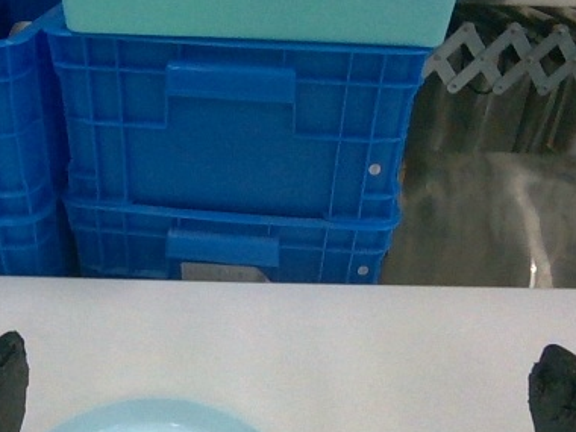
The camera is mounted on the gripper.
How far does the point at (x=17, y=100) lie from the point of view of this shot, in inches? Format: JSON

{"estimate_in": 18.3}

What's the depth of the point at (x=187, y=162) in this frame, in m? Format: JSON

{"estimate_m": 0.529}

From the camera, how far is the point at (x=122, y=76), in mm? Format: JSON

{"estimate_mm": 487}

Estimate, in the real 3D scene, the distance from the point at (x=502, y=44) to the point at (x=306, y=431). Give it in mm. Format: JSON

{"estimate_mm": 1293}

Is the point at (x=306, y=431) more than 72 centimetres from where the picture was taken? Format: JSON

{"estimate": false}

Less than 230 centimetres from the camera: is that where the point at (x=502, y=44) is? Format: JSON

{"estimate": true}

